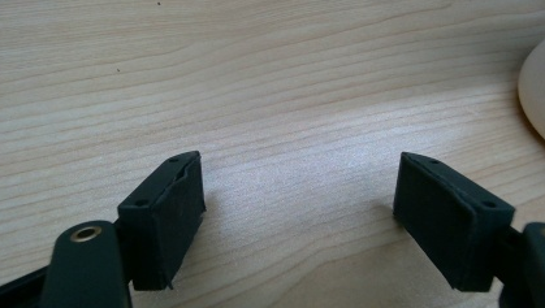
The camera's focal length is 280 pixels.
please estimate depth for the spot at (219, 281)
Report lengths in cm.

9 centimeters.

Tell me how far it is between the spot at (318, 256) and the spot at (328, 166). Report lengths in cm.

4 centimeters.

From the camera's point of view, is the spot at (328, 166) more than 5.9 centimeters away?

Yes.

